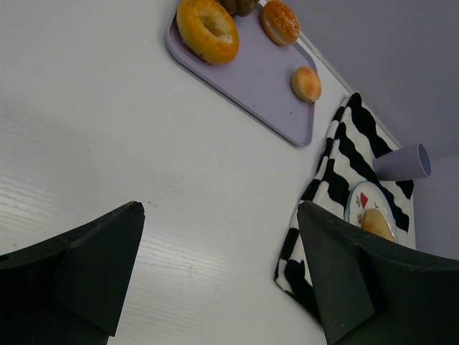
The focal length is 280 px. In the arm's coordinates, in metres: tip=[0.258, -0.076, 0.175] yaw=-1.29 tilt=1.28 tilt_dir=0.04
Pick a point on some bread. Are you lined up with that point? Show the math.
Bread: pixel (306, 86)
Going straight down, the gripper lands at: (118, 233)
Gap right in the image ≈ 0.281 m
Gap up in the image ≈ 0.272 m
Image right, in the arm's axes = (cos(yaw), sin(yaw)) = (cos(-1.29), sin(-1.29)) = (0.277, -0.961)
Image up, in the arm's axes = (-sin(yaw), cos(yaw)) = (0.961, 0.277)
Move = gap right × image right + gap up × image up = 0.281 × (0.277, -0.961) + 0.272 × (0.961, 0.277) = (0.339, -0.195) m
New position = tip + move = (0.258, -0.076) + (0.339, -0.195) = (0.597, -0.271) m
Distance to move = √(0.339² + (-0.195)²) = 0.391 m
Lined up (within 0.02 m)? 0.391 ≥ 0.02, so no
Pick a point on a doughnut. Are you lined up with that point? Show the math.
Doughnut: pixel (208, 30)
Going straight down, the gripper lands at: (118, 233)
Gap right in the image ≈ 0.068 m
Gap up in the image ≈ 0.256 m
Image right, in the arm's axes = (cos(yaw), sin(yaw)) = (cos(-1.29), sin(-1.29)) = (0.277, -0.961)
Image up, in the arm's axes = (-sin(yaw), cos(yaw)) = (0.961, 0.277)
Move = gap right × image right + gap up × image up = 0.068 × (0.277, -0.961) + 0.256 × (0.961, 0.277) = (0.265, 0.006) m
New position = tip + move = (0.258, -0.076) + (0.265, 0.006) = (0.523, -0.070) m
Distance to move = √(0.265² + 0.006²) = 0.265 m
Lined up (within 0.02 m)? 0.265 ≥ 0.02, so no
